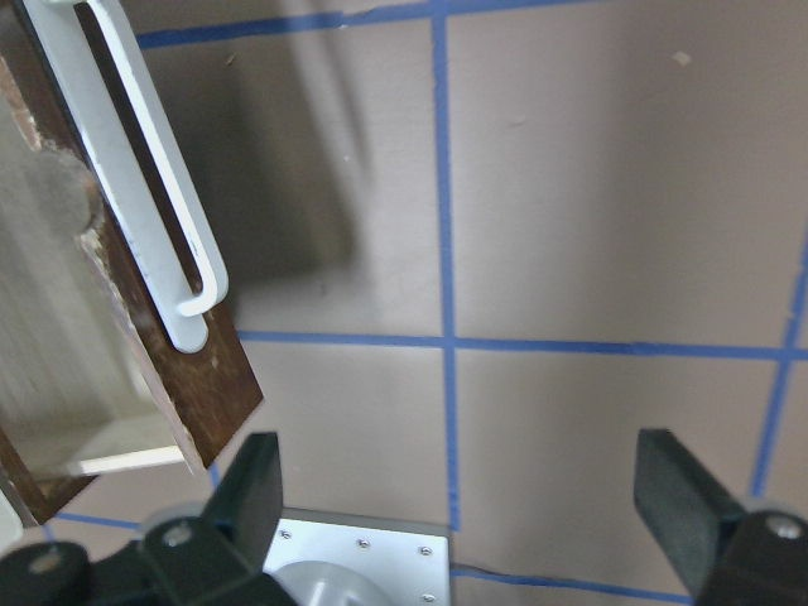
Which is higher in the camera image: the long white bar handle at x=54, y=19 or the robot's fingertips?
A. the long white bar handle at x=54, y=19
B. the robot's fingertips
A
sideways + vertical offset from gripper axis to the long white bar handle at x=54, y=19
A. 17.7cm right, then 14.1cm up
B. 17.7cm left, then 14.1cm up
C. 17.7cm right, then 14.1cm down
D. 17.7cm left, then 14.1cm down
B
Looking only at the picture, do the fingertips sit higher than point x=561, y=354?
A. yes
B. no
B
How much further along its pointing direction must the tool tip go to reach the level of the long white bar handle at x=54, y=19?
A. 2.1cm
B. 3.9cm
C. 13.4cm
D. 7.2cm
C
